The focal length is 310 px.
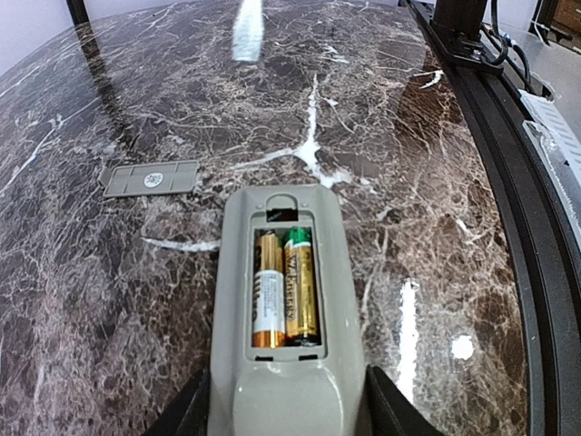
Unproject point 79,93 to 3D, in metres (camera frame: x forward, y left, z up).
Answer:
(0.251, 0.206, 0.128)

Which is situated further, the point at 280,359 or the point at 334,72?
the point at 334,72

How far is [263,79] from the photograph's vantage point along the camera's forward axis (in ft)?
0.757

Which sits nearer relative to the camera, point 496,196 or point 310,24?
point 496,196

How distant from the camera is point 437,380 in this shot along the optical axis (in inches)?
3.81

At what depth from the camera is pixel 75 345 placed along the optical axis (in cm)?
10.7

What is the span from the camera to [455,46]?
0.267 m

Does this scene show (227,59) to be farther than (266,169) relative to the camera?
Yes

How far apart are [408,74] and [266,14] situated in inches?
9.26

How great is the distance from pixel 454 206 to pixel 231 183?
0.388ft

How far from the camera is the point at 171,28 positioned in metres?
0.349

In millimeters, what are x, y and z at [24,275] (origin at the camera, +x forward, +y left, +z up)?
(127, 141, -31)

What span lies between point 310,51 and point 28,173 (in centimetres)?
26.6

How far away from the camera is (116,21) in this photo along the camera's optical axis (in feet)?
1.426

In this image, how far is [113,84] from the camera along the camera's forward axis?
9.90 inches

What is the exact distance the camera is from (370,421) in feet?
0.260

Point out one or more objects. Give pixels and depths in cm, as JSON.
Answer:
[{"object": "grey-beige remote control", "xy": [331, 272], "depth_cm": 10.4}, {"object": "small flat grey battery cover", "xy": [152, 178], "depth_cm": 16.2}]

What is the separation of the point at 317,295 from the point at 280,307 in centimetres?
1.3
